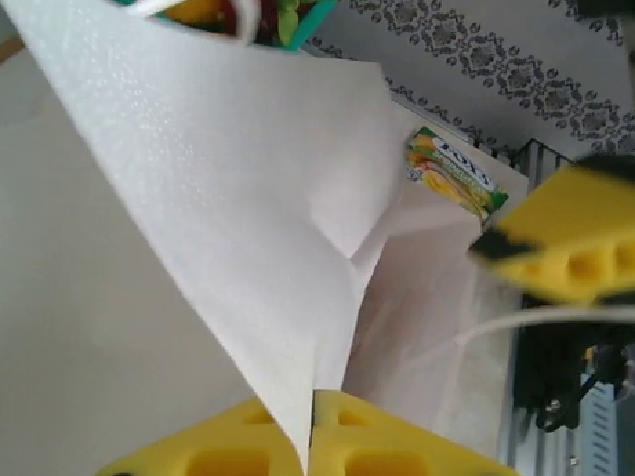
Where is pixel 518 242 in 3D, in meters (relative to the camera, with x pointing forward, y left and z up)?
(0.167, -0.061, -0.001)

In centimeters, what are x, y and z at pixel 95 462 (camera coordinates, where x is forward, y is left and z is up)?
(37.4, 15.3, -15.6)

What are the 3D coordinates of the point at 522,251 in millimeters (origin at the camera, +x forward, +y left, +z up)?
(162, -60, -4)

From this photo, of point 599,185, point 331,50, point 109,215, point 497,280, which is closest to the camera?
point 599,185

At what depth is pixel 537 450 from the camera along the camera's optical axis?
1.682ft

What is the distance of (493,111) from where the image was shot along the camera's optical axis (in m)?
0.778

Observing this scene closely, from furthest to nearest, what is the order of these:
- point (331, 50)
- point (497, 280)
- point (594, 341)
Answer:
1. point (331, 50)
2. point (497, 280)
3. point (594, 341)

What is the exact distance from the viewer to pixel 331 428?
0.078m

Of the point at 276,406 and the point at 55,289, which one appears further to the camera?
the point at 55,289

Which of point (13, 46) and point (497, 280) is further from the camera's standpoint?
point (497, 280)

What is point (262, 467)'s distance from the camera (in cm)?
7.2

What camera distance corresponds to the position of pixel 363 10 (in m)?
0.731

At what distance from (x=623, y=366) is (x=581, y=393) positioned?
3.46 inches

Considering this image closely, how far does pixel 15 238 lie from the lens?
435 mm

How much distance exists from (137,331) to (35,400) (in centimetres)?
8.6

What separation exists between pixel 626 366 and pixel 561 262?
0.535 meters

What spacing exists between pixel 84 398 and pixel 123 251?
12.7 centimetres

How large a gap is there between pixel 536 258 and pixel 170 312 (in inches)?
13.80

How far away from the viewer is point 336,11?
0.743m

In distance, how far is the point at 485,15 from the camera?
0.685 meters

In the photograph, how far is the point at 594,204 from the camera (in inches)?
6.68

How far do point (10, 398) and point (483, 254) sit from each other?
0.353m

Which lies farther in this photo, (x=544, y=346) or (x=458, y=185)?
(x=458, y=185)
